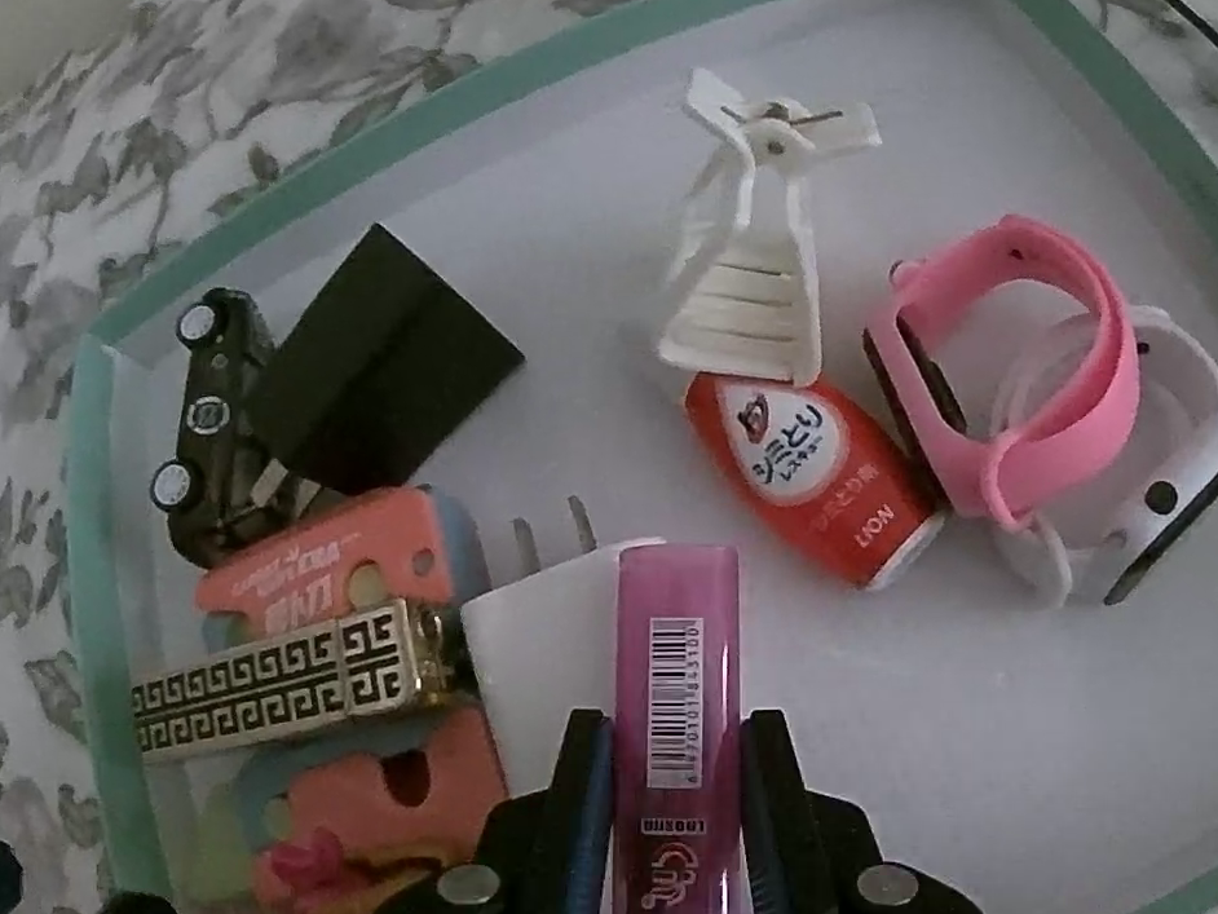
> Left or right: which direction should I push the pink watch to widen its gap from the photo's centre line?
right
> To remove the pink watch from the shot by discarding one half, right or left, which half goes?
right
